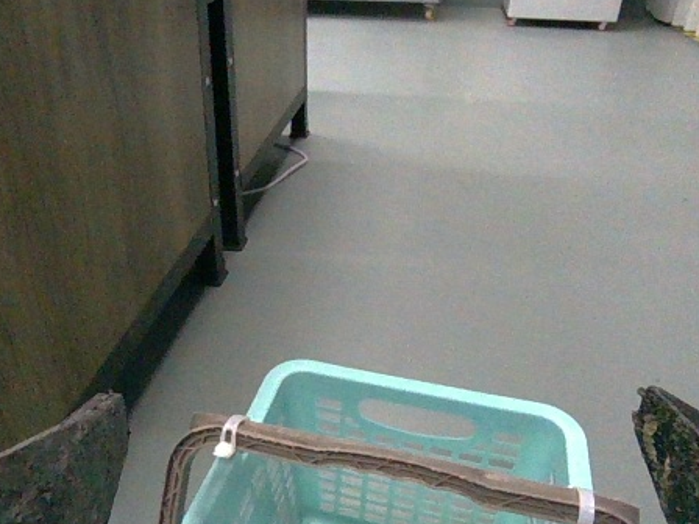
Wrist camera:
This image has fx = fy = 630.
Along the camera's viewing axis, the spot at column 30, row 387 is fifty-five centimetres out.
The spot at column 236, row 287 sits one hundred centimetres from the camera.
Comparing the spot at column 125, row 273 with the spot at column 70, row 453, the nearer to the camera is the spot at column 70, row 453.
For the spot at column 106, row 284 versus the spot at column 35, row 312, closer to the camera is the spot at column 35, row 312.
The z-distance from the camera to the spot at column 450, row 523 is sixty-two centimetres.
